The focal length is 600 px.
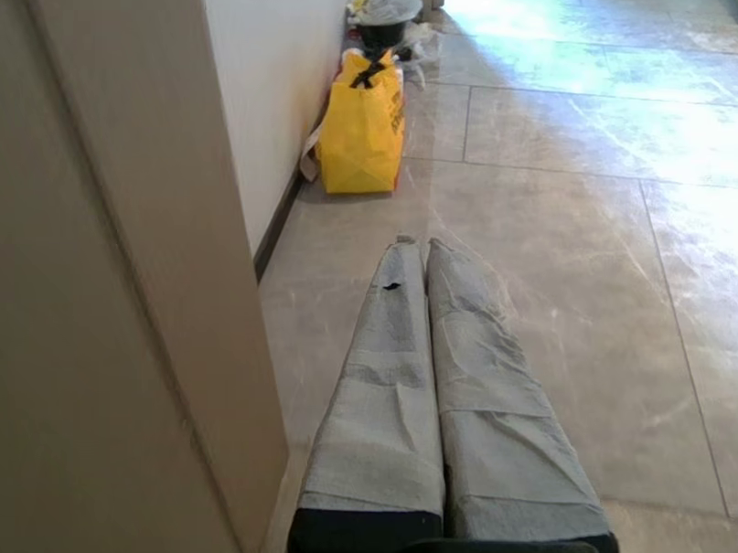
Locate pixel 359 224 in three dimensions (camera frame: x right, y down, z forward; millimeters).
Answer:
(-20, -109, 1268)

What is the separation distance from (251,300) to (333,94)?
699 millimetres

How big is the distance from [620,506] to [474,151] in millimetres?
921

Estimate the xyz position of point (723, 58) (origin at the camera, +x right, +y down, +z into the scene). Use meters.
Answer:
(1.121, -0.688, 1.896)

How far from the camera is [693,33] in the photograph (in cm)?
206.0

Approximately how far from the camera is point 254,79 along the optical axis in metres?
1.032

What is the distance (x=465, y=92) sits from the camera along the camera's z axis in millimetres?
1717

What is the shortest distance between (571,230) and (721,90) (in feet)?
2.923

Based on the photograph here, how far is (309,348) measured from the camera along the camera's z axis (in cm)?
102.0

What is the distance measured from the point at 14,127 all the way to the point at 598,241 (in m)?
1.188

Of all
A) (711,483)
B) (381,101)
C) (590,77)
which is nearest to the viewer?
(711,483)

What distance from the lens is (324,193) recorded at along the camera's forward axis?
135.2cm

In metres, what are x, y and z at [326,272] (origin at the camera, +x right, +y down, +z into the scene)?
(-0.084, -0.006, 1.161)

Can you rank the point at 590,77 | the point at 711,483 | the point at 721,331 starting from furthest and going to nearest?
the point at 590,77, the point at 721,331, the point at 711,483

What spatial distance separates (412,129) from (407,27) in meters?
0.395

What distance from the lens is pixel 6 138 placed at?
20.0cm

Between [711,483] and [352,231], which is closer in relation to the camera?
[711,483]

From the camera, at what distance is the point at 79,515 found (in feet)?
0.841

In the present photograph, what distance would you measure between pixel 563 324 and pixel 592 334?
0.050m

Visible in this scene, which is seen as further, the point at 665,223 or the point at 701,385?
the point at 665,223

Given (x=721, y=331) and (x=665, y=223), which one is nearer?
(x=721, y=331)

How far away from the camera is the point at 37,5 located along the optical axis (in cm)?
26.4

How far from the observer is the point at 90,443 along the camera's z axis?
0.260 m
